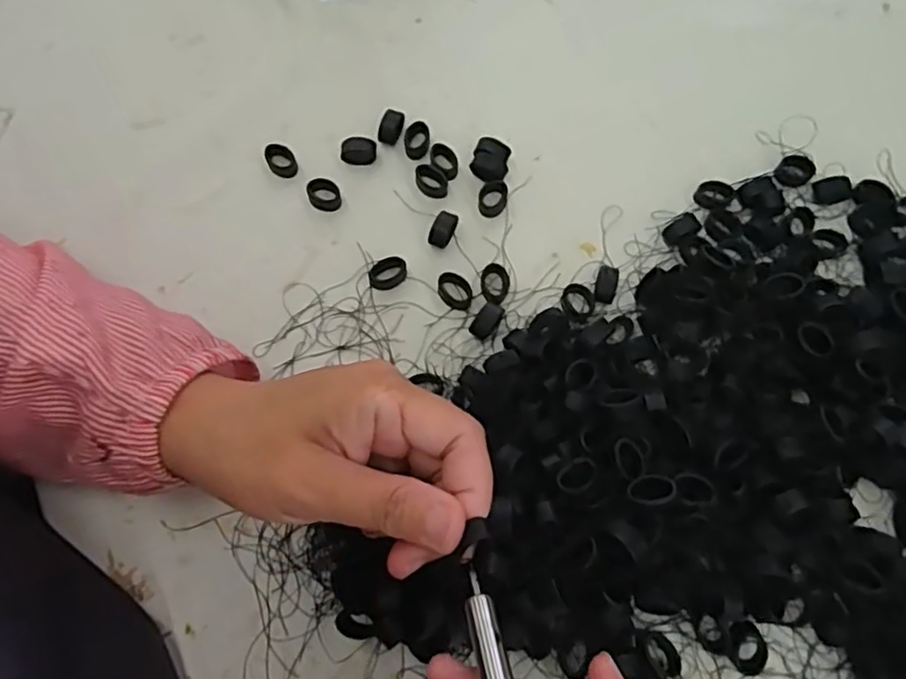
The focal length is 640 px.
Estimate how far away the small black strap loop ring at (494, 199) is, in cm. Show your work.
Edges: (492, 181), (492, 218)
Real span ≈ 2.1 cm
Span in the image = 218 - 181 = 37 px
Distance from the camera = focal length · real span / span in the image = 640 · 2.1 / 37 = 36.3 cm
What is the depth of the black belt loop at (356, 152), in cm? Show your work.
Edges: (340, 151), (376, 151)
Real span ≈ 2.1 cm
Span in the image = 376 - 340 = 36 px
Distance from the camera = focal length · real span / span in the image = 640 · 2.1 / 36 = 37.3 cm
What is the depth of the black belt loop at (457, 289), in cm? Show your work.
Edges: (455, 273), (455, 310)
Real span ≈ 2.0 cm
Span in the image = 310 - 273 = 37 px
Distance from the camera = focal length · real span / span in the image = 640 · 2.0 / 37 = 34.6 cm
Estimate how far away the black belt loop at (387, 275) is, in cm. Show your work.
Edges: (368, 273), (407, 273)
Real span ≈ 2.2 cm
Span in the image = 407 - 368 = 39 px
Distance from the camera = focal length · real span / span in the image = 640 · 2.2 / 39 = 36.1 cm
